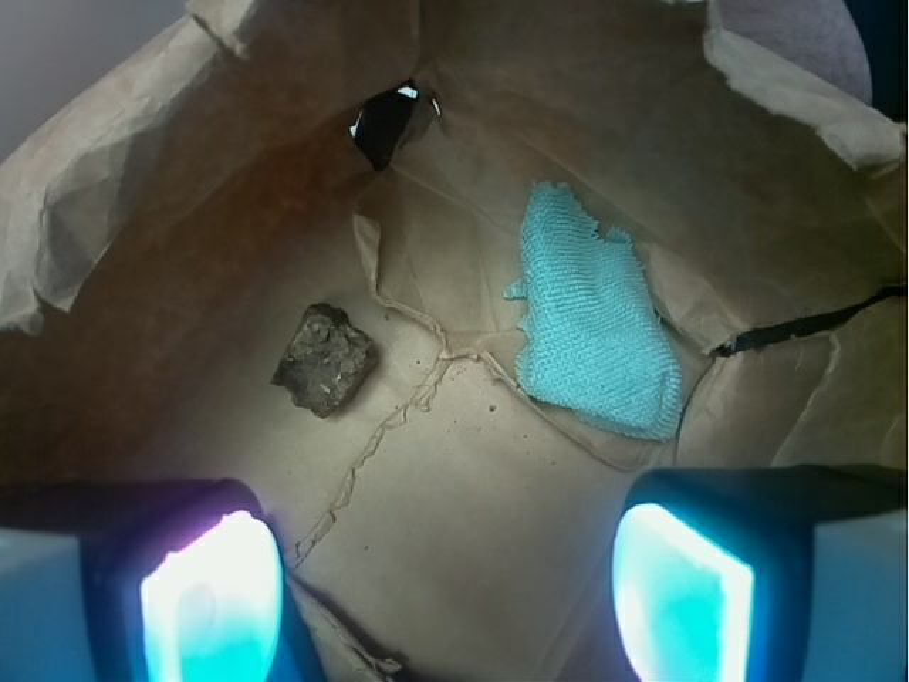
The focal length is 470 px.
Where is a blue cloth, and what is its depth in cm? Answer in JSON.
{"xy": [594, 314], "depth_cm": 16.3}
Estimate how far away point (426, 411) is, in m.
0.190
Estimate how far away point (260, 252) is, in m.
0.188
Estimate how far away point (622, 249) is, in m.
0.180
